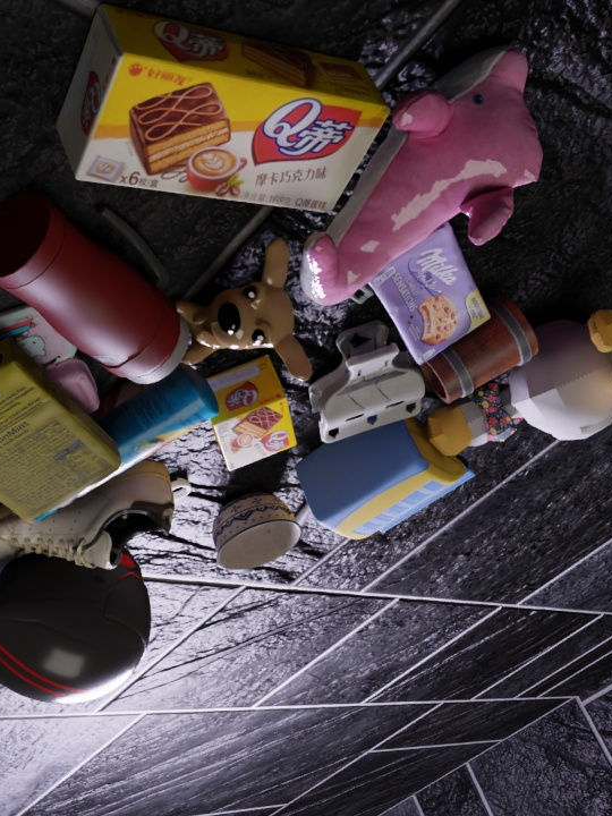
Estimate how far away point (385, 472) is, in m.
1.267
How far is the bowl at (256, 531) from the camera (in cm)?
133.5
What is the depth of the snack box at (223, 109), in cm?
78.4
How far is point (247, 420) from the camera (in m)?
1.091
